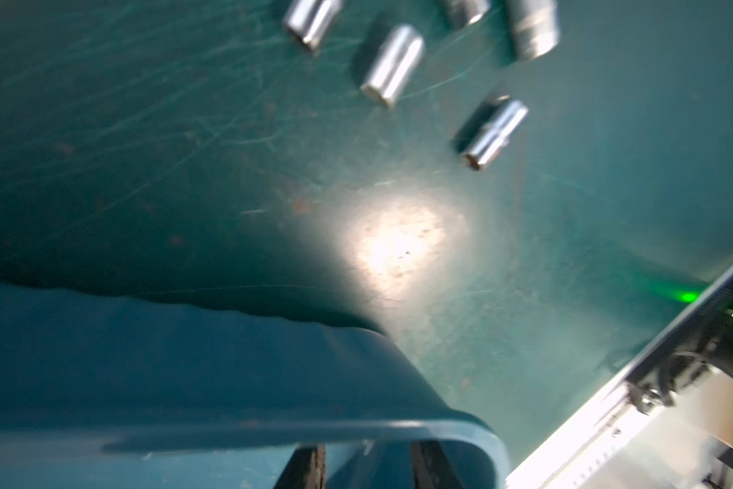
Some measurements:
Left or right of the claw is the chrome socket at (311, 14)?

Left

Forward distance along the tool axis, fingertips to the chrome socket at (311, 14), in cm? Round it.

4 centimeters

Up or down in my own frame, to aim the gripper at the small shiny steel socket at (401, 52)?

Up

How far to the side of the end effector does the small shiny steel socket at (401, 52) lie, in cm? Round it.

1 centimeter to the right

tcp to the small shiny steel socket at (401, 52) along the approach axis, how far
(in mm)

51 millimeters

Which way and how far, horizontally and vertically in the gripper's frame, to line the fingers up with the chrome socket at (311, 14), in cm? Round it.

Left by 2 centimeters, up by 11 centimeters

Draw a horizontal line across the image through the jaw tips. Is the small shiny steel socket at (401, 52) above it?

Yes

